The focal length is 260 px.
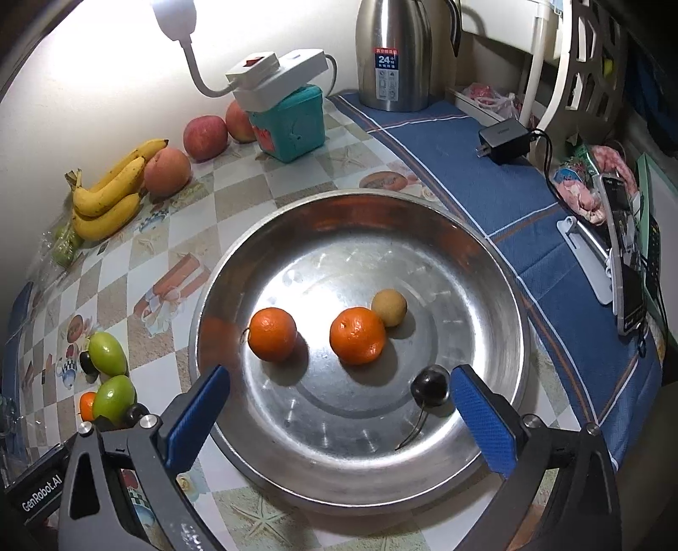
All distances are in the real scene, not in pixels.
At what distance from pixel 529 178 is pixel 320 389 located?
364 mm

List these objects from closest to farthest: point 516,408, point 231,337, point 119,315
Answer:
1. point 516,408
2. point 231,337
3. point 119,315

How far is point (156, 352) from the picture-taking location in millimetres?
195

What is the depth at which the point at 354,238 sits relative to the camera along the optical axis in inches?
8.82

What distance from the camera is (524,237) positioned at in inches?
8.45

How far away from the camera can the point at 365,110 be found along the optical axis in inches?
14.10

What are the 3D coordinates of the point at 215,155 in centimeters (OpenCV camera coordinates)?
(-19.1, -21.3, 33.4)

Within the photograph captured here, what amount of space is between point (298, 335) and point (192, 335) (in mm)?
80

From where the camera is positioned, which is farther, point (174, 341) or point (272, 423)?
point (174, 341)

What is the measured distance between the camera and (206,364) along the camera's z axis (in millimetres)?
160

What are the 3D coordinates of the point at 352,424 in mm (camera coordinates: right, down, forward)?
(10, 90, 160)

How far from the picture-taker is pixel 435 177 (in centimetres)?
26.1

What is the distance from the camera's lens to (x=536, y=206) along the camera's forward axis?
0.234 meters

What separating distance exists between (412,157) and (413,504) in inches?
13.29

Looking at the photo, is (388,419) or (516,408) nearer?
(516,408)

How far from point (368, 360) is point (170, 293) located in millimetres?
200

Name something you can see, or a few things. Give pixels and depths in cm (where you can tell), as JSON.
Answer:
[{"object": "brown longan", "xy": [389, 307], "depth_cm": 17.3}, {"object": "steel kettle", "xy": [394, 55]}, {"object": "charger", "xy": [504, 140], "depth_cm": 24.0}, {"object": "phone", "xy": [623, 237]}, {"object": "teal box", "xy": [293, 123], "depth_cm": 25.2}, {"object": "dark cherry", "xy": [430, 385], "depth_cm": 14.8}]

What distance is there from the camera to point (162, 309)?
0.704ft
